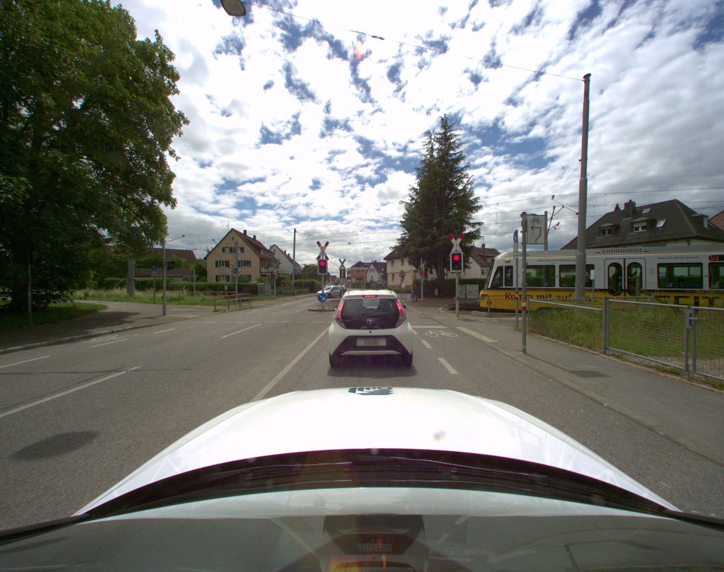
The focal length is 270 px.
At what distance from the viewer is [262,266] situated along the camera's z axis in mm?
56627

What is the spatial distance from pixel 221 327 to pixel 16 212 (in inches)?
262

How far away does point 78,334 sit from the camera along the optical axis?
8746 mm

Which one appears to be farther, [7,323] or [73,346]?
[7,323]

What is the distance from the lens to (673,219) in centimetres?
2847

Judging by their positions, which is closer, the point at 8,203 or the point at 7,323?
the point at 8,203

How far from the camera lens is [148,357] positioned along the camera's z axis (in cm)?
605

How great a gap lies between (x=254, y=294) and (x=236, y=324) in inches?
933

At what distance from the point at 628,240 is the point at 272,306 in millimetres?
38420

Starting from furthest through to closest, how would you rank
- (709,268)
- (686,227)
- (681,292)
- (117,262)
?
1. (117,262)
2. (686,227)
3. (709,268)
4. (681,292)

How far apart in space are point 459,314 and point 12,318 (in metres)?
20.3

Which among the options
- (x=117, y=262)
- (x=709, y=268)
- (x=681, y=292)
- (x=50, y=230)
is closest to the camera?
(x=50, y=230)

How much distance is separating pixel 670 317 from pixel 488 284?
334 inches

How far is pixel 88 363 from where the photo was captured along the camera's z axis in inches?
224

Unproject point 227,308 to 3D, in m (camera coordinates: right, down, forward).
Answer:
(-9.99, 1.68, 19.34)

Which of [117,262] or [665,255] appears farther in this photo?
[117,262]

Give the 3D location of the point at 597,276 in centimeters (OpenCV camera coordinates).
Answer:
(1170, -42, 1376)

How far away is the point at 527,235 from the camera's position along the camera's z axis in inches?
234

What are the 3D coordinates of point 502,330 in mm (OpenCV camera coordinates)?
(4393, 1493, 8820)

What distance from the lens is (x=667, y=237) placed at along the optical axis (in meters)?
27.3

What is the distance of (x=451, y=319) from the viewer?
40.2 ft

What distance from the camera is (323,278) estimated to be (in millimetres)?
75215

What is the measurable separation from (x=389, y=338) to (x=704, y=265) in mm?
19223
